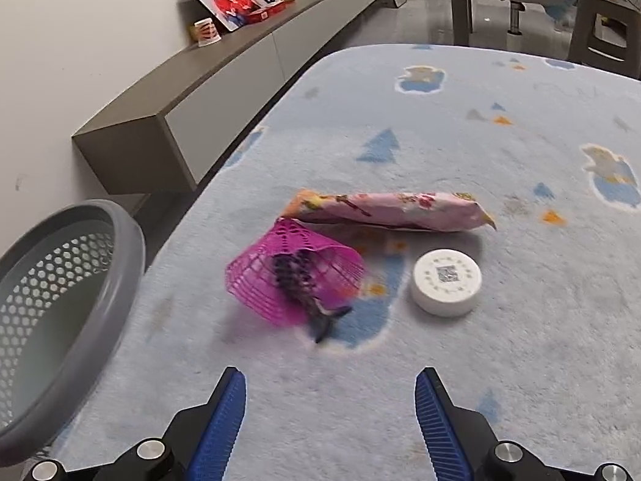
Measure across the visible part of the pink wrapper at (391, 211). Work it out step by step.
True size ≈ 12.0 cm
Endpoints: (283, 209), (487, 213)
Apparent size = √((487 − 283)² + (213 − 209)²) = 204 px
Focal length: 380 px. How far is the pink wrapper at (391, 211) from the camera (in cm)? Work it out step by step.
Distance from the camera = focal length × true size ÷ apparent size = 380 × 12.0 ÷ 204 = 22.4 cm
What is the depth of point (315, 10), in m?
1.131
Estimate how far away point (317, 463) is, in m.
0.160
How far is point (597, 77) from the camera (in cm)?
35.1
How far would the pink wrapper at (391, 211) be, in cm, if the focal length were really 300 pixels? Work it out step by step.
Distance from the camera = focal length × true size ÷ apparent size = 300 × 12.0 ÷ 204 = 17.6 cm
